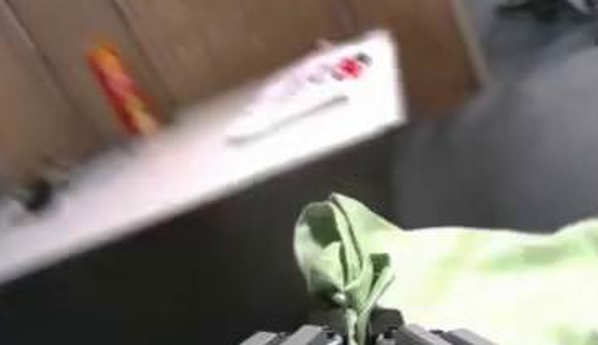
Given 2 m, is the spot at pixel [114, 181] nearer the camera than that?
Yes
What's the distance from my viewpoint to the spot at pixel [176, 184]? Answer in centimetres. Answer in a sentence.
From the viewpoint of this photo, the spot at pixel [176, 184] is 78.8 cm away.
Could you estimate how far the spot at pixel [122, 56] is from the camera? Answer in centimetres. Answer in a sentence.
The range from the camera to the spot at pixel [122, 56] is 135.5 cm.
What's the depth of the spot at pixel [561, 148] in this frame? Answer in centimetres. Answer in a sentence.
From the viewpoint of this photo, the spot at pixel [561, 148] is 39.9 cm away.
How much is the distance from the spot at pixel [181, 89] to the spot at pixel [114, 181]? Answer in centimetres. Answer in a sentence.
The Euclidean distance from the spot at pixel [181, 89] to the spot at pixel [114, 181] measures 48.6 cm.
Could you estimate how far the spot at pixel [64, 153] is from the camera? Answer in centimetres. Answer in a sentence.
In this image, the depth of the spot at pixel [64, 153] is roughly 168.8 cm.
